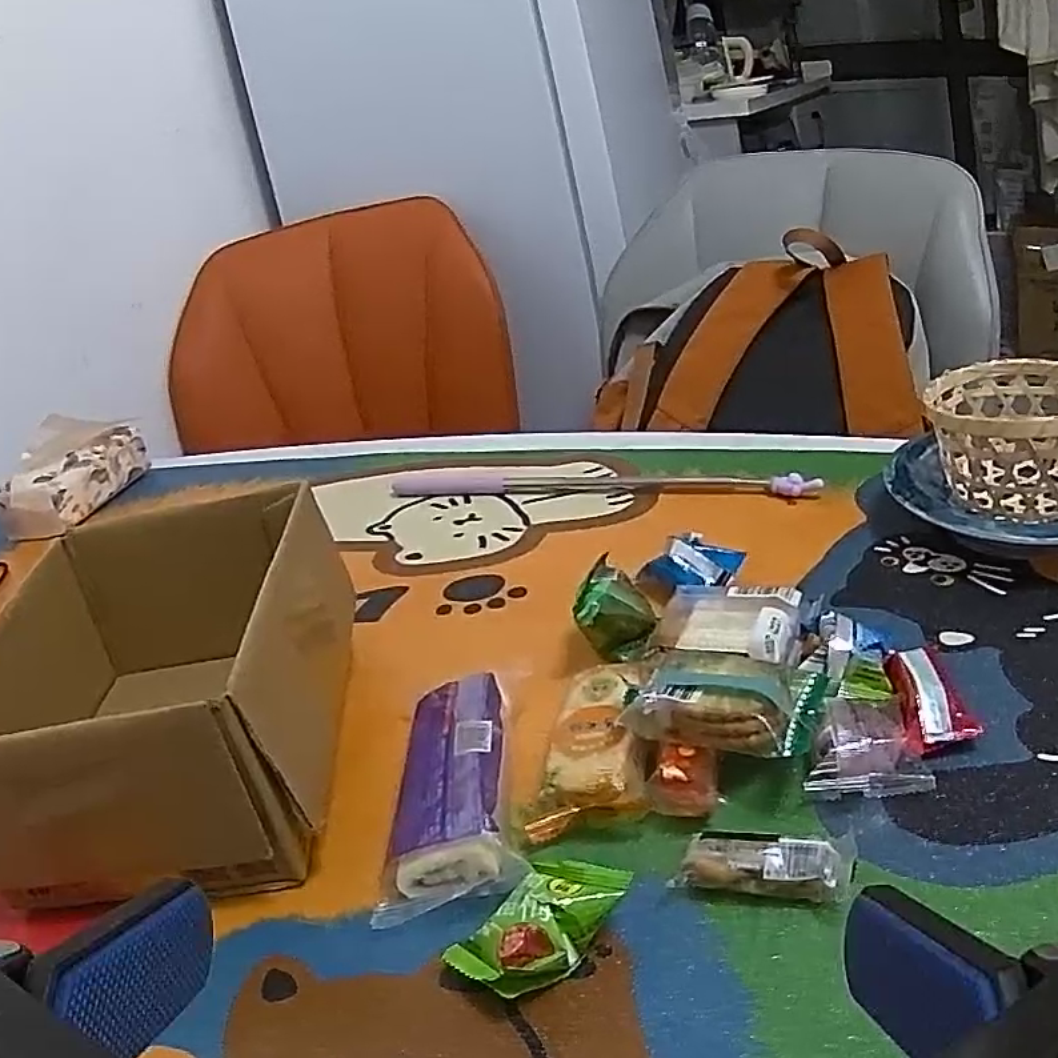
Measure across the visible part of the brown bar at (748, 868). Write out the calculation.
Real size ≈ 6.2 cm
Opposite edges: (682, 865), (851, 873)
Size in pixels = √((851 − 682)² + (873 − 865)²) = 169 px
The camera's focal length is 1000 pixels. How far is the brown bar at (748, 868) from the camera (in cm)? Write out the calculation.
Depth = focal length × real size ÷ size in pixels = 1000 × 6.2 ÷ 169 = 36.7 cm
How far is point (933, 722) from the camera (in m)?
0.39
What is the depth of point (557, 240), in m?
1.29
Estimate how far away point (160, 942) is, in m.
0.12
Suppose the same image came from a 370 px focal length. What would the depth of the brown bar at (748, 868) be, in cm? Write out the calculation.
Depth = focal length × real size ÷ size in pixels = 370 × 6.2 ÷ 169 = 13.6 cm
